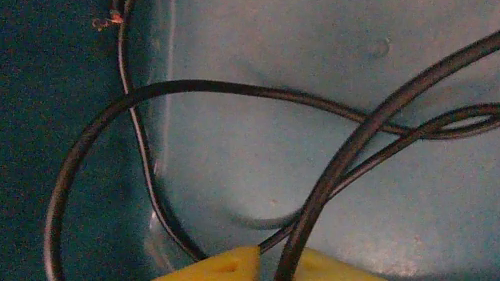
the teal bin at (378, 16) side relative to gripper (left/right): right
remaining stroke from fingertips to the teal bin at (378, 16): 4.2 cm
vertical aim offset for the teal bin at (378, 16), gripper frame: up 5.0 cm
